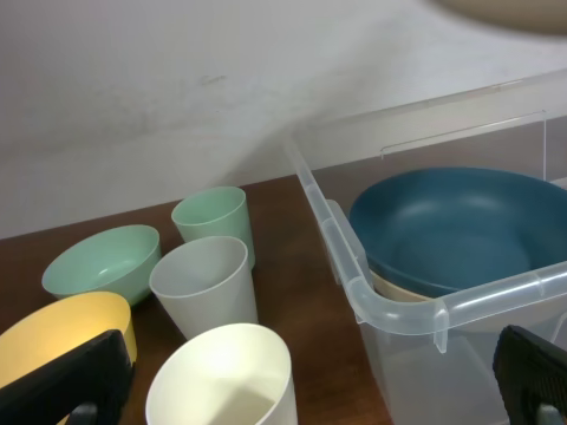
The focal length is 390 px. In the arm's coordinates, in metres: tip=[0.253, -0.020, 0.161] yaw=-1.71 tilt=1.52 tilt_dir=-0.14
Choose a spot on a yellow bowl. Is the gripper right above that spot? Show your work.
Yellow bowl: at (80, 316)
Going straight down, the gripper lands: below the image
Gap right in the image ≈ -0.234 m
Gap up in the image ≈ 0.185 m
Image right, in the arm's axes = (cos(yaw), sin(yaw)) = (cos(-1.71), sin(-1.71)) = (-0.139, -0.990)
Image up, in the arm's axes = (-sin(yaw), cos(yaw)) = (0.990, -0.139)
Move = gap right × image right + gap up × image up = -0.234 × (-0.139, -0.990) + 0.185 × (0.990, -0.139) = (0.216, 0.206) m
Goal = tip + move = (0.253, -0.020) + (0.216, 0.206) = (0.469, 0.186) m
Distance to move = √(0.216² + 0.206²) = 0.298 m
Lined up (within 0.02 m)? 0.298 ≥ 0.02, so no
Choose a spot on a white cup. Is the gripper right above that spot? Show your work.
White cup: at (201, 278)
Going straight down, the gripper lands: below the image
Gap right in the image ≈ -0.118 m
Gap up in the image ≈ 0.195 m
Image right, in the arm's axes = (cos(yaw), sin(yaw)) = (cos(-1.71), sin(-1.71)) = (-0.139, -0.990)
Image up, in the arm's axes = (-sin(yaw), cos(yaw)) = (0.990, -0.139)
Move = gap right × image right + gap up × image up = -0.118 × (-0.139, -0.990) + 0.195 × (0.990, -0.139) = (0.209, 0.090) m
Goal = tip + move = (0.253, -0.020) + (0.209, 0.090) = (0.462, 0.070) m
Distance to move = √(0.209² + 0.090²) = 0.228 m
Lined up (within 0.02 m)? 0.228 ≥ 0.02, so no
